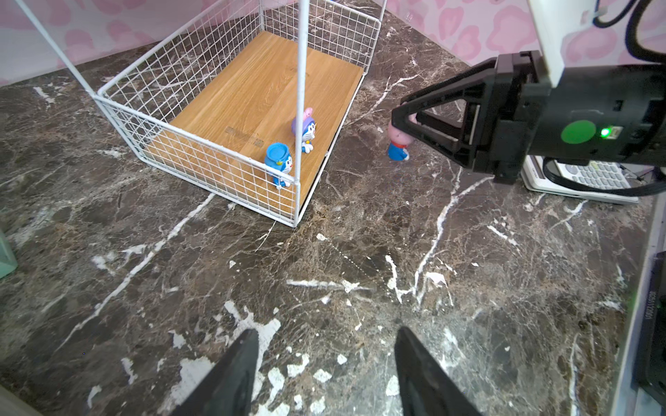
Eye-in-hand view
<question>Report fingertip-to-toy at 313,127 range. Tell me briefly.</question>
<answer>The toy at 313,127 sits 8.7 inches from the gripper's fingertips.</answer>
